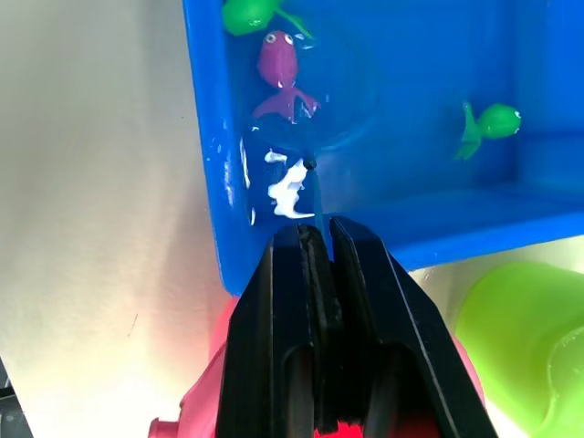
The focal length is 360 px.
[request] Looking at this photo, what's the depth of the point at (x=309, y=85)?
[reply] around 0.165 meters
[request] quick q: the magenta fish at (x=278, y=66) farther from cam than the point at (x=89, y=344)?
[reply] no
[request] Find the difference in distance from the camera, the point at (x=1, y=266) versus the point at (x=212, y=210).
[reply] around 0.050 meters
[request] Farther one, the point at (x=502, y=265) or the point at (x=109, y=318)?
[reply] the point at (x=502, y=265)
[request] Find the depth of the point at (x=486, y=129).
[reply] around 0.189 meters
